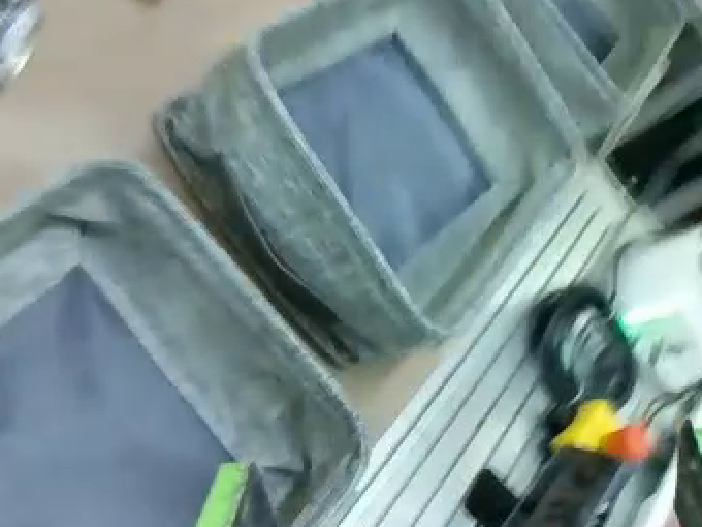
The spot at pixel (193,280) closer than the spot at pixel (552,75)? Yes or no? yes
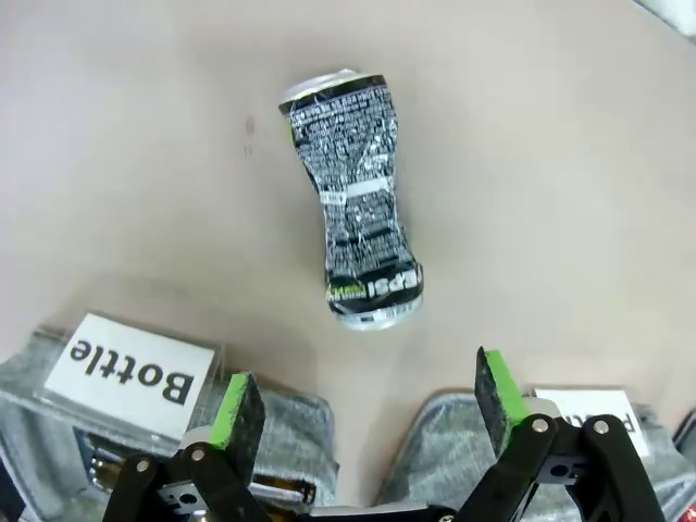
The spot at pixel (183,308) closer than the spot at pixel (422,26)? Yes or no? no
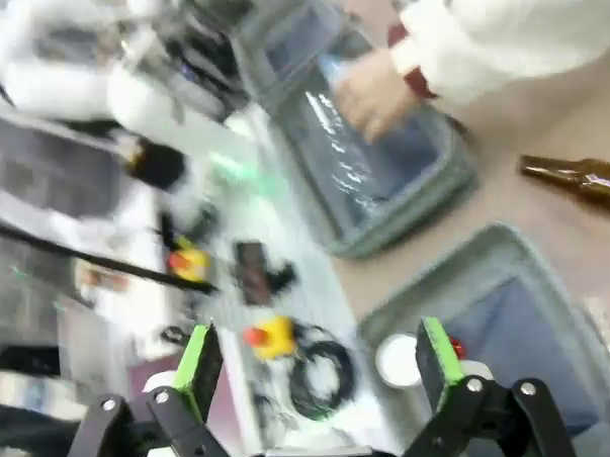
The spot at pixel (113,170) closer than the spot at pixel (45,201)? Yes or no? no
